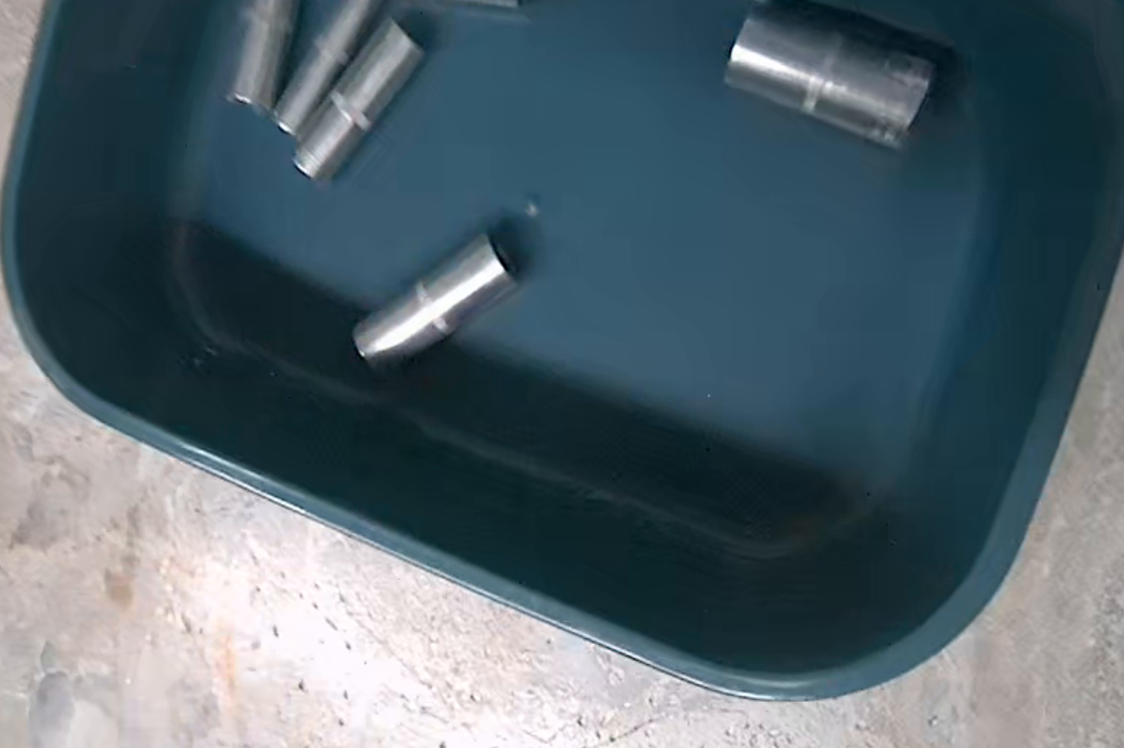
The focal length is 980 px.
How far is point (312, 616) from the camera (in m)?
0.293
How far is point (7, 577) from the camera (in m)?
0.326
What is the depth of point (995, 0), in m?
0.213
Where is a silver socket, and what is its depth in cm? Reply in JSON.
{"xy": [469, 279], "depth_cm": 26.4}
